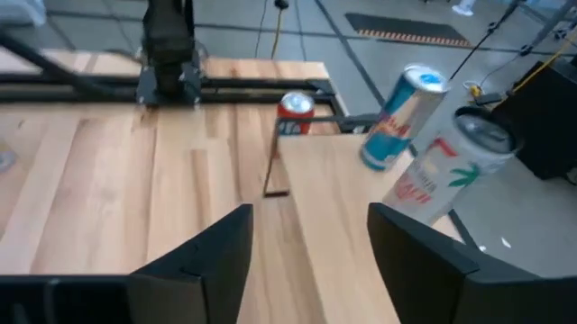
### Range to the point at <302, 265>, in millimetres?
It's about 450 millimetres away.

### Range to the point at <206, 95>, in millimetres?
It's about 634 millimetres away.

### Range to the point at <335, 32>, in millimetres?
It's about 2790 millimetres away.

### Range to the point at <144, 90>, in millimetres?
It's about 595 millimetres away.

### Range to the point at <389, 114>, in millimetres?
It's about 342 millimetres away.

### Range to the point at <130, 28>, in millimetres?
It's about 2254 millimetres away.

